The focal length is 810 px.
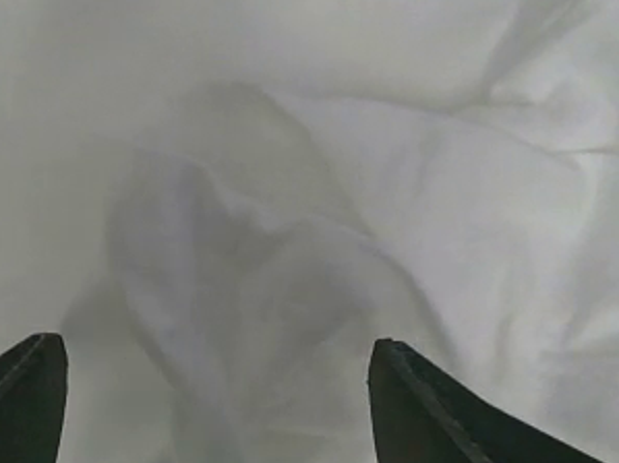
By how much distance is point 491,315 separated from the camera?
179 millimetres

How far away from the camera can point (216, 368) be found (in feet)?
0.540

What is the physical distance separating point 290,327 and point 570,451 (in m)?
0.078

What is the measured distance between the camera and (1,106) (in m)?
0.156

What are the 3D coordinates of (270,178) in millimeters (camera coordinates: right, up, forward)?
(-8, 11, 168)

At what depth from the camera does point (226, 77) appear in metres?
0.169

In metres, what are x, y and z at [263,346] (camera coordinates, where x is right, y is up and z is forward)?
(-0.010, -0.023, 0.165)

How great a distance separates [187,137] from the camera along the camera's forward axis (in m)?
0.167

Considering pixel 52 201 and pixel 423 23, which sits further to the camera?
pixel 423 23

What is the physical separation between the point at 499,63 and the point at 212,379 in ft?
0.300

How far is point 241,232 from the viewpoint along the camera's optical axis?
0.164 metres

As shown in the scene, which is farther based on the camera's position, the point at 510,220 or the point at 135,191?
the point at 510,220

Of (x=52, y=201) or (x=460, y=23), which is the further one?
(x=460, y=23)

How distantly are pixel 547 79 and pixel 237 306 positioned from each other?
82 millimetres

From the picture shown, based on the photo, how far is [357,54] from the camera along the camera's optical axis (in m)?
0.178

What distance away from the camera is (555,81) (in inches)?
7.01

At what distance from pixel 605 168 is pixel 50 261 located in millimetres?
122
